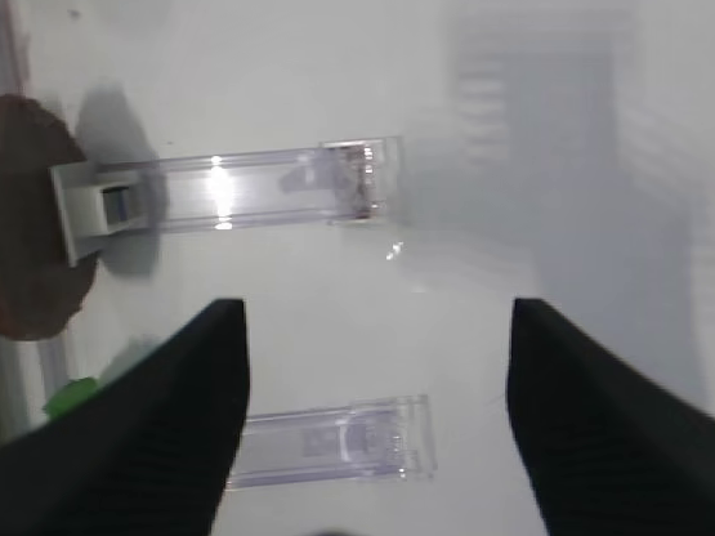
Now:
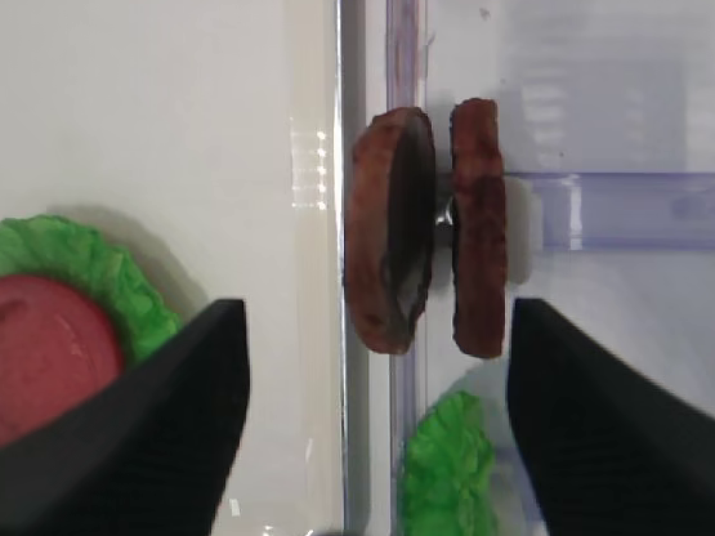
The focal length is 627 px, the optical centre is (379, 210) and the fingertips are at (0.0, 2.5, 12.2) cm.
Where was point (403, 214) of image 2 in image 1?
out of view
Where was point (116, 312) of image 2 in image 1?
out of view
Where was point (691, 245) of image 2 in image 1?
[297, 217]
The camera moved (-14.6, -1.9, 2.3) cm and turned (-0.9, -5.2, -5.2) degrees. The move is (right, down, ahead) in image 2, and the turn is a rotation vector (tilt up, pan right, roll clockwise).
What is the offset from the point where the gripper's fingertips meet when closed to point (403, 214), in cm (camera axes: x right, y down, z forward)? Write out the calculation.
Match in image 1: out of view, so can't triangulate
Depth by eye ≈ 20.8 cm
Right of the camera = (x − centre x) × depth ÷ focal length = (403 − 379) × 20.8 ÷ 627 = 0.8 cm
Down from the camera = (y − centre y) × depth ÷ focal length = (214 − 210) × 20.8 ÷ 627 = 0.1 cm
From the fingertips = (right, down, depth) − fingertips = (0.8, 0.1, 20.8) − (0.0, 2.5, 12.2) = (0.8, -2.4, 8.6) cm
Between the fingers? no
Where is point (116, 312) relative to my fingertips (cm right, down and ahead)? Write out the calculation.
Match in image 1: out of view, so can't triangulate
Depth by eye ≈ 27.4 cm
Right of the camera = (x − centre x) × depth ÷ focal length = (116 − 379) × 27.4 ÷ 627 = -11.5 cm
Down from the camera = (y − centre y) × depth ÷ focal length = (312 − 210) × 27.4 ÷ 627 = 4.5 cm
From the fingertips = (right, down, depth) − fingertips = (-11.5, 4.5, 27.4) − (0.0, 2.5, 12.2) = (-11.5, 2.0, 15.2) cm
Between the fingers? no
